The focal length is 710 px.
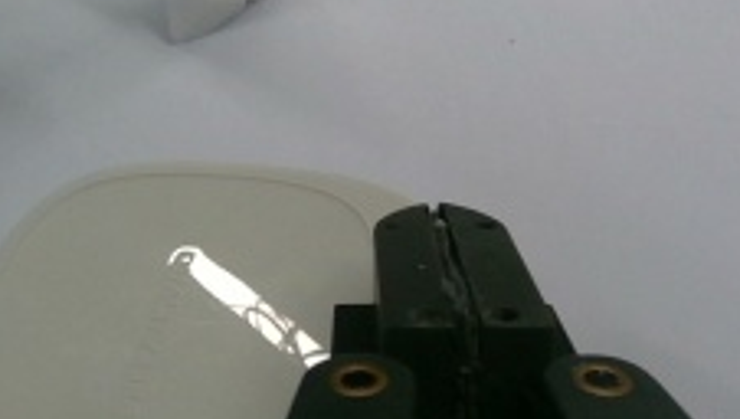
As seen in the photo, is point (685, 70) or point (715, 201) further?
point (685, 70)

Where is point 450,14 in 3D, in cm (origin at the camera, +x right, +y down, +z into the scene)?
(4.0, -9.8, 36.0)

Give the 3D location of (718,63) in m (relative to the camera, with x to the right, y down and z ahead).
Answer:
(0.156, -0.065, 0.317)

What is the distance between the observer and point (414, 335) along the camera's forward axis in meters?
0.08

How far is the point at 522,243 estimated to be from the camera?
26.5 centimetres

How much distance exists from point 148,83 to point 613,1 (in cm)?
23.2

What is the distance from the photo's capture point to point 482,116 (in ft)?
1.02

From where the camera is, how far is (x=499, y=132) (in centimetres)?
30.2

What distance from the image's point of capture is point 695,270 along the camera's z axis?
0.25 metres

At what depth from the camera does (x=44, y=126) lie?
0.33m

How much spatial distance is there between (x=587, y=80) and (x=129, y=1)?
0.811 ft

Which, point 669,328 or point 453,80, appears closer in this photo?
point 669,328

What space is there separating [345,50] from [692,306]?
0.20 m

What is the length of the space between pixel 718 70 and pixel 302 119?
0.19 meters

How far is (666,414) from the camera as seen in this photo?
6.6 cm

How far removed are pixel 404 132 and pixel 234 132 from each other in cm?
7.6

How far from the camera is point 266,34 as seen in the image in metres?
0.36

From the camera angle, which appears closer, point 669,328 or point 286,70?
point 669,328

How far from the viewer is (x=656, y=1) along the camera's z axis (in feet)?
1.15

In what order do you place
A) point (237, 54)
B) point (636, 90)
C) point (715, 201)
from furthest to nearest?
1. point (237, 54)
2. point (636, 90)
3. point (715, 201)

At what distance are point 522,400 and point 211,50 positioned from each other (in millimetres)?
310

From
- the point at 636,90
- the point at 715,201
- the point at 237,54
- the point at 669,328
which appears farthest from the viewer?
the point at 237,54

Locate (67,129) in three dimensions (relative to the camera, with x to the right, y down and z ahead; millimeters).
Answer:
(-141, -37, 330)
